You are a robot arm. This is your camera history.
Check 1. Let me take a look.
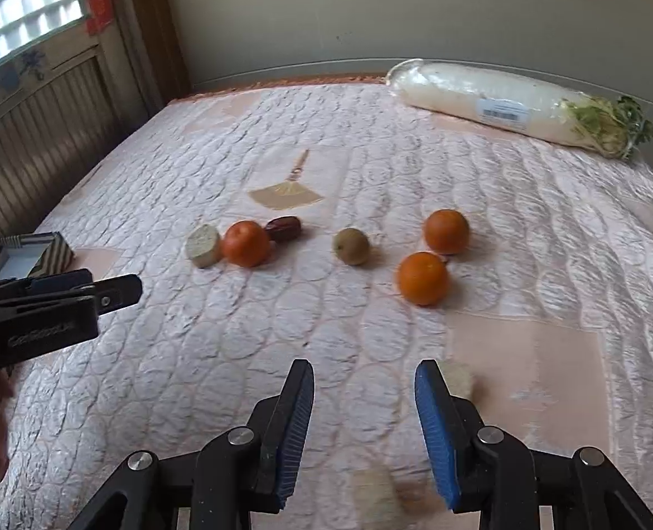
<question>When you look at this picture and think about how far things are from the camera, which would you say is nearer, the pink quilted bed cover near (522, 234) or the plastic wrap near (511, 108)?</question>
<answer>It's the pink quilted bed cover.</answer>
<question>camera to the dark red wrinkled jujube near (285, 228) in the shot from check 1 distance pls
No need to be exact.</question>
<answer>Around 26 centimeters.</answer>
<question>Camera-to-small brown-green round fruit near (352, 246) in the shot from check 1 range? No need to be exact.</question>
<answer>The camera is 22 centimeters from the small brown-green round fruit near (352, 246) in the shot from check 1.</answer>
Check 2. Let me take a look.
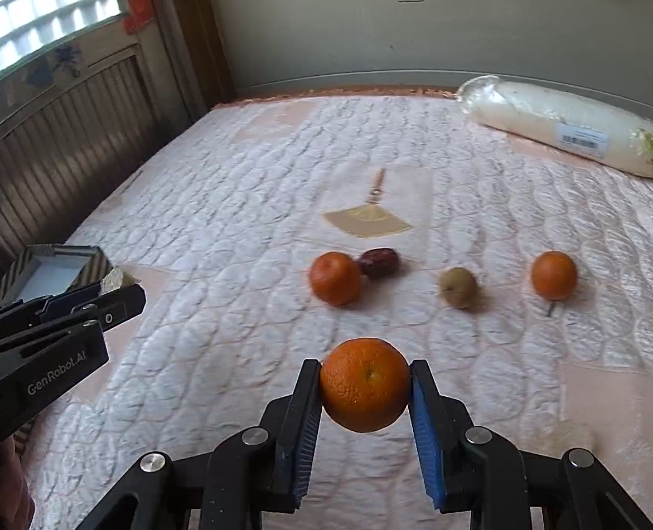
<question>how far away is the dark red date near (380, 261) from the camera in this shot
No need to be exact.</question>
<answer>23 centimeters or so.</answer>
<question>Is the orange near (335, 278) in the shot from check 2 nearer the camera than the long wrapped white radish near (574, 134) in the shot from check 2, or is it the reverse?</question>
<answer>Going with the orange.</answer>
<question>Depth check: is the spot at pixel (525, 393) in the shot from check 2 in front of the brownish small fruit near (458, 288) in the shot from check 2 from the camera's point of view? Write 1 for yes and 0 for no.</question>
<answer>1</answer>
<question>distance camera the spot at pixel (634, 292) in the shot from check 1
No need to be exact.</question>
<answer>About 17 centimeters from the camera.</answer>
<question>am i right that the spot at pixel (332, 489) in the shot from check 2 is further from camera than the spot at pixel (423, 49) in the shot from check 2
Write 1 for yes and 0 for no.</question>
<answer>0</answer>
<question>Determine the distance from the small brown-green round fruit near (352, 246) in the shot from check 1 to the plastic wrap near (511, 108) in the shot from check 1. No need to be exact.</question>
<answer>They're about 26 centimeters apart.</answer>
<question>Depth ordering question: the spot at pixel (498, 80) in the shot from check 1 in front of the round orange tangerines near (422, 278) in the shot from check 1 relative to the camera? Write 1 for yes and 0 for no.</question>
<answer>0</answer>
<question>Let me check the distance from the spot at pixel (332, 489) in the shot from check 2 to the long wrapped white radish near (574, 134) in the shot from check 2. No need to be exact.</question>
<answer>That's roughly 39 centimeters.</answer>
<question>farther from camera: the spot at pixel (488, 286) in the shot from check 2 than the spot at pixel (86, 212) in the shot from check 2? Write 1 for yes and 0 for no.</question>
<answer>0</answer>
